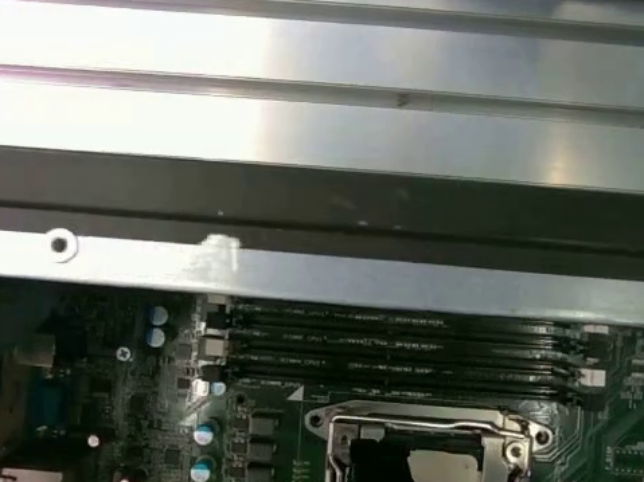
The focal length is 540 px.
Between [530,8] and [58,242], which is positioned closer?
[58,242]

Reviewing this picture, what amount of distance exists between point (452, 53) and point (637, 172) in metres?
0.105

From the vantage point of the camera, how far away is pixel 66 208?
3.01 inches

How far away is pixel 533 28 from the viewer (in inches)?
10.01

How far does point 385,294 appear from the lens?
7.4 centimetres

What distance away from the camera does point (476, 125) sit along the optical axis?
253mm

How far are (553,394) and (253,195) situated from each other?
18.7 cm

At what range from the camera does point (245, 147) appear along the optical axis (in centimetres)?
25.6

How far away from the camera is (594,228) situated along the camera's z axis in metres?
0.073

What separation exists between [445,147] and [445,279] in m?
0.190

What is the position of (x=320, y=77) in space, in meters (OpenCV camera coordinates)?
(0.000, -0.078, 0.257)

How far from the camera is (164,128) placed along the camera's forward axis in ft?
0.845

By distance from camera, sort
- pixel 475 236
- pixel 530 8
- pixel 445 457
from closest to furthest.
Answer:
1. pixel 475 236
2. pixel 445 457
3. pixel 530 8

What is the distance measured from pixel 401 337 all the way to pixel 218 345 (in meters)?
0.074

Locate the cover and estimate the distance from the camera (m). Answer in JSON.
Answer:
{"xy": [428, 424], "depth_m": 0.213}

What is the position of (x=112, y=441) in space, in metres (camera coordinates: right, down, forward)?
(-0.087, 0.083, 0.221)

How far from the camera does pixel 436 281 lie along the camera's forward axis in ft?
0.243
